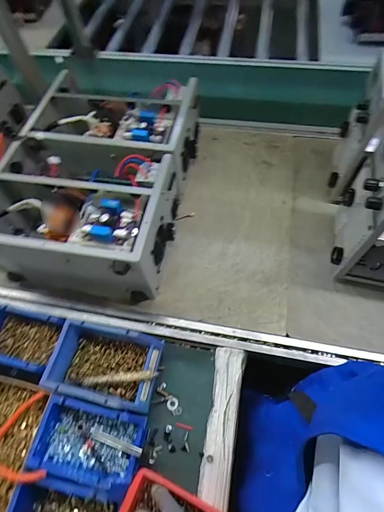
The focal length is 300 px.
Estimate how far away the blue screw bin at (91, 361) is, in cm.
54.3
